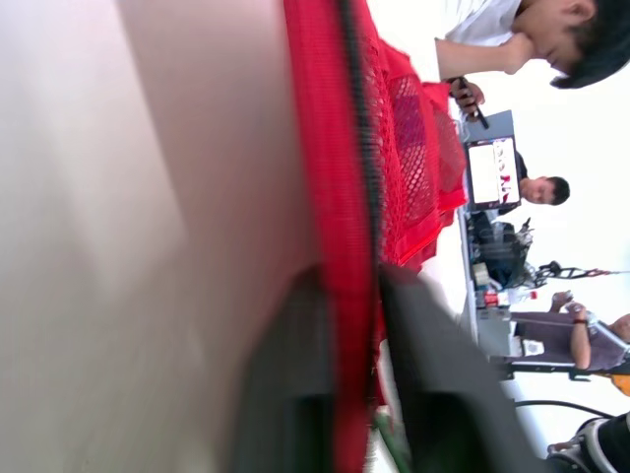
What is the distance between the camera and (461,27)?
884mm

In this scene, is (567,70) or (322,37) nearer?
(322,37)

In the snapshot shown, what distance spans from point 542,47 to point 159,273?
1.06 metres

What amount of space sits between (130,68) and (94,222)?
36mm

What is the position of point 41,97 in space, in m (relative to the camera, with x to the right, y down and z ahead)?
(-0.050, -0.026, 0.069)

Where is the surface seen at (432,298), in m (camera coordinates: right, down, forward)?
(0.022, 0.011, 0.073)

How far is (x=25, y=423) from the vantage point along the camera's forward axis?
0.06 m

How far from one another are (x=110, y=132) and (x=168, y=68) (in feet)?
0.08

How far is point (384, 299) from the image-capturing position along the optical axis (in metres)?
0.07

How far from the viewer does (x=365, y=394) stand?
0.261 ft

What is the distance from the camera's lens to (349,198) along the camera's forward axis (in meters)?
0.07

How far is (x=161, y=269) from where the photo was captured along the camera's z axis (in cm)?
8.5

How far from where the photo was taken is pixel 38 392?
2.60 inches

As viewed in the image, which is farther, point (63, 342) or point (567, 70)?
point (567, 70)

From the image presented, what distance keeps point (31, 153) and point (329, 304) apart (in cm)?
5.9

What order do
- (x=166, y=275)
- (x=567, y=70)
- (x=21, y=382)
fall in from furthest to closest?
1. (x=567, y=70)
2. (x=166, y=275)
3. (x=21, y=382)

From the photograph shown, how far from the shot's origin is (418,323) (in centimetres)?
7.0

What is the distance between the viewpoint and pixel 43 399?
6.7 centimetres

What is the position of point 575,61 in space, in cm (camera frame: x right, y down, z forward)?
(58.2, -40.0, 86.7)

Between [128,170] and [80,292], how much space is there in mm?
27

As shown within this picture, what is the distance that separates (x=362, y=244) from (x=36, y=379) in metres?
0.06

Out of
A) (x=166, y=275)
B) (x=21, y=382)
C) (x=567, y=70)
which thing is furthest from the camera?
(x=567, y=70)

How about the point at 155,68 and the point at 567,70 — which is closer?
the point at 155,68
